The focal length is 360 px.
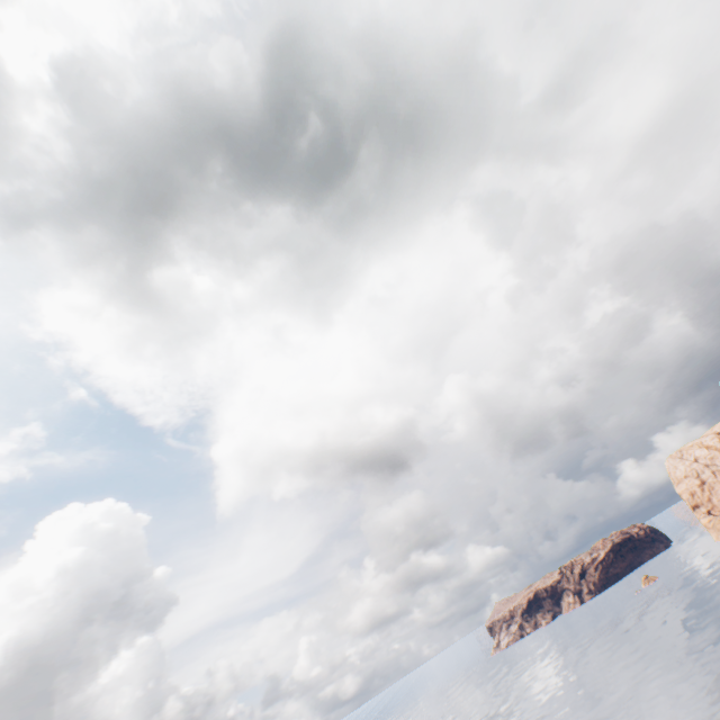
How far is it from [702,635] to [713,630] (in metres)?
2.09

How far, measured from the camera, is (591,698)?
6894 cm

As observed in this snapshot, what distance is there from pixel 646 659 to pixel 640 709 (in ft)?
65.6

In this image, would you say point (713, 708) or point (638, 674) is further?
point (638, 674)

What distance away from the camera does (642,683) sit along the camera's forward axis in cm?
6222

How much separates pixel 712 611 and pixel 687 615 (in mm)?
7082

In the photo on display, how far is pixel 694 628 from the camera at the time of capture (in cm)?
7000

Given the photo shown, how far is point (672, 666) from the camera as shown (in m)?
61.6

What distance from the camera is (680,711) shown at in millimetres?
49062

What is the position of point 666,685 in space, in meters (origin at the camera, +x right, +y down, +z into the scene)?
(48.65, 51.68, 57.12)

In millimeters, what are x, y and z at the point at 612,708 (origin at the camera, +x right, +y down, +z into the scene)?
(42576, 58696, 60688)

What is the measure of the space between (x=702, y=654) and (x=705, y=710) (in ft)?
60.7

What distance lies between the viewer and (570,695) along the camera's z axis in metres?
75.6

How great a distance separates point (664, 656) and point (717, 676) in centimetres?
1930

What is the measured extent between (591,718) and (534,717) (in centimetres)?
2063

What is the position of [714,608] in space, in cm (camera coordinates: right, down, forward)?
(7216, 5043, 7319)

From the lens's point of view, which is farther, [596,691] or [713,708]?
[596,691]

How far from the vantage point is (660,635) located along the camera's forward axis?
76.9 m

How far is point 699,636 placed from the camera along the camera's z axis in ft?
216

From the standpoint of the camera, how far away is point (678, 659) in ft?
205
